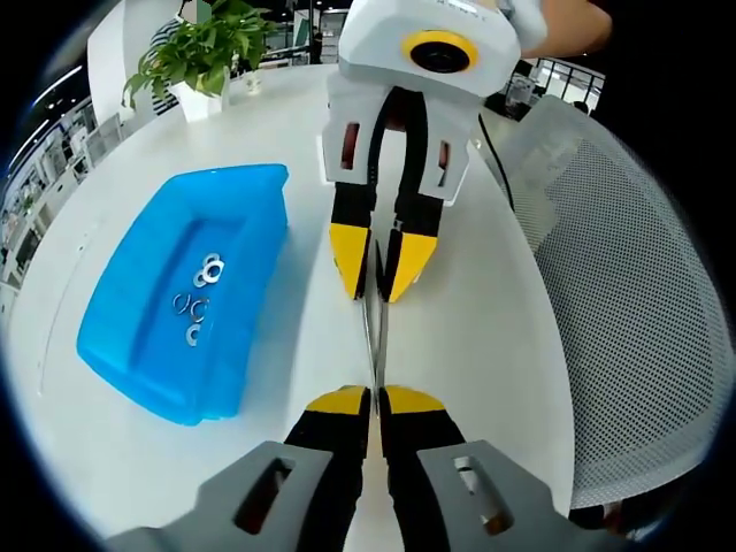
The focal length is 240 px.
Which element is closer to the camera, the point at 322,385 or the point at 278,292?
the point at 322,385

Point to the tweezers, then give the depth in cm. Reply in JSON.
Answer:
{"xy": [374, 334], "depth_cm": 14.3}

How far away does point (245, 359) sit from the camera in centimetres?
12.0

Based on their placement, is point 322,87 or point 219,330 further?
point 322,87

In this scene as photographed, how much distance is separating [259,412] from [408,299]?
0.381ft

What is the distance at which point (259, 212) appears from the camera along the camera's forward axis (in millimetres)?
124

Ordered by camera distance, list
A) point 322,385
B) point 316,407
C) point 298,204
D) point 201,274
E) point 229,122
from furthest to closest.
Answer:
point 229,122, point 298,204, point 201,274, point 322,385, point 316,407

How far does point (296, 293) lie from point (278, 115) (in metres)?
0.41

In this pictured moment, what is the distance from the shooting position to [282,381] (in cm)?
12.0

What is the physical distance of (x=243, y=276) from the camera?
0.12 meters

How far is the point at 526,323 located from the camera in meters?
0.15

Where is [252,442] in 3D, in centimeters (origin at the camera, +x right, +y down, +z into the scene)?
(-6.5, 8.9, 9.7)

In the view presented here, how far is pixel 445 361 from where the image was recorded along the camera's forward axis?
5.33 inches

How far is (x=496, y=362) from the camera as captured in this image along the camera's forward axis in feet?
0.45

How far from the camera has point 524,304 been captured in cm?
16.4

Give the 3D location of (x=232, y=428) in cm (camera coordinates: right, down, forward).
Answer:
(-7.8, 8.4, 9.9)

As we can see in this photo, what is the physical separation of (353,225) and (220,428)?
0.14m

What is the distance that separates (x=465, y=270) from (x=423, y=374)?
8.8 cm
